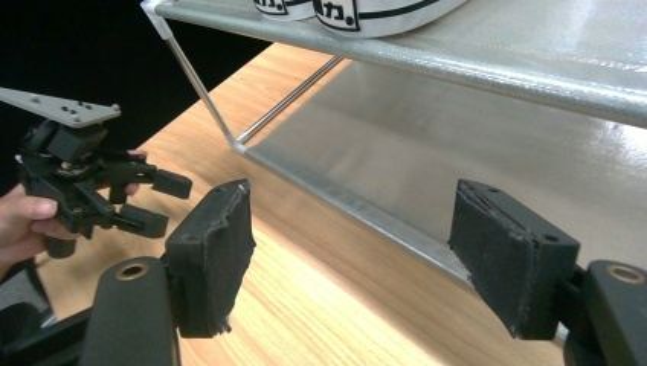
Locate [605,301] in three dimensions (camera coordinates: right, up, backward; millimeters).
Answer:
(49, -21, -57)

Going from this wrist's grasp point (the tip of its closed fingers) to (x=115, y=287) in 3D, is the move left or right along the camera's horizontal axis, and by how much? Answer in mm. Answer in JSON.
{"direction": "left", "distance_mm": 47}

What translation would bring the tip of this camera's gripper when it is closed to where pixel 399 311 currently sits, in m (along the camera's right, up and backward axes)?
(0.053, -0.098, -0.155)

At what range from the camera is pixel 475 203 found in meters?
0.088

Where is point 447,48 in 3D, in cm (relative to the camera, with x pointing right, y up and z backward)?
(5.4, 5.8, -14.3)

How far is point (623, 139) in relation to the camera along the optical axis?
30.5cm

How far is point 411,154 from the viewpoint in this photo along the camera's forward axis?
363mm

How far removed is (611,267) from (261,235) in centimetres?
31.6

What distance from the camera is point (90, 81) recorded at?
627mm

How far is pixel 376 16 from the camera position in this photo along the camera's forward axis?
0.150 meters

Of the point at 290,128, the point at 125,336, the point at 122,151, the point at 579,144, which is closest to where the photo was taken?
the point at 125,336

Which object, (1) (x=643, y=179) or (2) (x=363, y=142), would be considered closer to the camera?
(1) (x=643, y=179)

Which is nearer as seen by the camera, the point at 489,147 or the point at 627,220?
the point at 627,220

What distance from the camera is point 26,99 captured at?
0.915 feet

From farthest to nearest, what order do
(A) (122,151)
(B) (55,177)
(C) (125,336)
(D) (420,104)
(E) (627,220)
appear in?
(D) (420,104), (A) (122,151), (B) (55,177), (E) (627,220), (C) (125,336)

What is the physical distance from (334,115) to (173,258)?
1.283 feet

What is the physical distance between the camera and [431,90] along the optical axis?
41.8cm

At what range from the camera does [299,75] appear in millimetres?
526

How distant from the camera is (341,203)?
0.344 meters

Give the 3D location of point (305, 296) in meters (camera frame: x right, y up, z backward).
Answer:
(-0.015, -0.102, -0.297)

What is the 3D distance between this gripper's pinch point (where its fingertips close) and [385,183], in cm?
24.2

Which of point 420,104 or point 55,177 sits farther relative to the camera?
point 420,104

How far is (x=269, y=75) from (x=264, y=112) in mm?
97

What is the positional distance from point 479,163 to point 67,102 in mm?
394

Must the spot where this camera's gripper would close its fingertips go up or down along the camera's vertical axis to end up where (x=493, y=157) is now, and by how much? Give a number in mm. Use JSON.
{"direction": "up", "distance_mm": 31}

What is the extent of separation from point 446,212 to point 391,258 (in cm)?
6.8

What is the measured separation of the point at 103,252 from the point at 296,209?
251 millimetres
